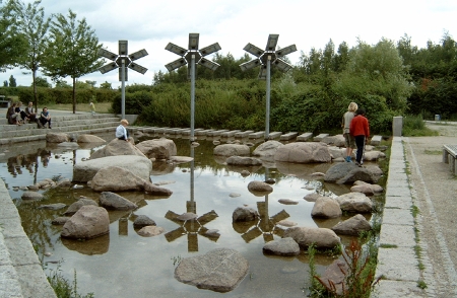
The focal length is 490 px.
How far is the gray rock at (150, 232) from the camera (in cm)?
693.0
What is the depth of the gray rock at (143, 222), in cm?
730.9
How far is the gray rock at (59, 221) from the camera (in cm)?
730.5
